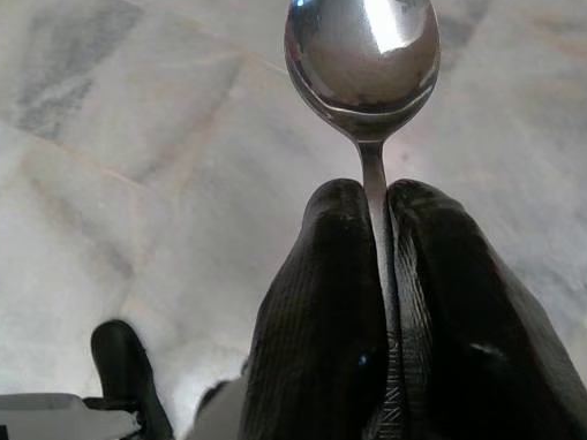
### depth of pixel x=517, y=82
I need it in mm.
648 mm or so.

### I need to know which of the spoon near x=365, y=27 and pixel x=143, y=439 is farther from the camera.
That's pixel x=143, y=439.

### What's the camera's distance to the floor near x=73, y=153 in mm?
I'd say 714 mm.

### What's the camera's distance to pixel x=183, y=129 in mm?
The camera is 695 mm from pixel x=183, y=129.

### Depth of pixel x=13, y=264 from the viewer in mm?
About 718 mm from the camera.

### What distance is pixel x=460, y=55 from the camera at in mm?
Pixel x=460, y=55 sits about 658 mm away.

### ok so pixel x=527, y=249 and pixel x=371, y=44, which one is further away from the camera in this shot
Farther: pixel x=527, y=249

